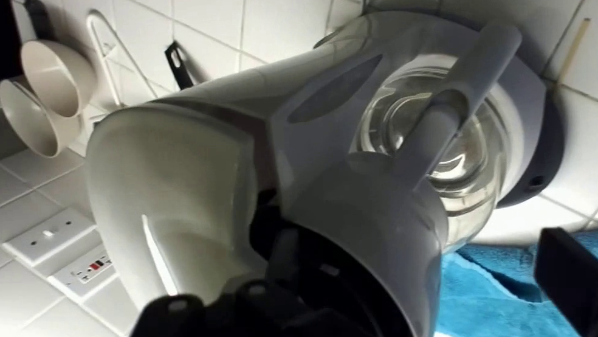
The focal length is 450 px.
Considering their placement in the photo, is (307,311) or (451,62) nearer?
(307,311)

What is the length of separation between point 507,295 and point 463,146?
21.3 centimetres

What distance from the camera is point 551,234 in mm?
143

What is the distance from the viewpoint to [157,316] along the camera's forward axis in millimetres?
105

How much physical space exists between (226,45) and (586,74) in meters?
0.413

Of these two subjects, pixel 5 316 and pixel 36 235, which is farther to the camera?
pixel 36 235

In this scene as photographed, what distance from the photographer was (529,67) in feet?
1.315

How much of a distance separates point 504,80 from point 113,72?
604 mm

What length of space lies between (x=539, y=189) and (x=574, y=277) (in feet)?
1.101

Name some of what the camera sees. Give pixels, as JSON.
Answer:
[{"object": "dark bowl", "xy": [352, 299]}]

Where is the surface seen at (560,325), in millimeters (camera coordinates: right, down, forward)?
(316, 190, 507)

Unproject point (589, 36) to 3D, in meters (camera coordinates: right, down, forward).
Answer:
(0.247, -0.112, 0.364)

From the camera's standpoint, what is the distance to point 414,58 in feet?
1.296

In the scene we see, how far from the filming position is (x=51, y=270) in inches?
28.05

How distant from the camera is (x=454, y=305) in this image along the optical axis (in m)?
0.555

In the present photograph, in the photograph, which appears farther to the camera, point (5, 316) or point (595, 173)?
point (5, 316)

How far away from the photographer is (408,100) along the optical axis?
1.392 ft

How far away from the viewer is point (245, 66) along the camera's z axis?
589 mm
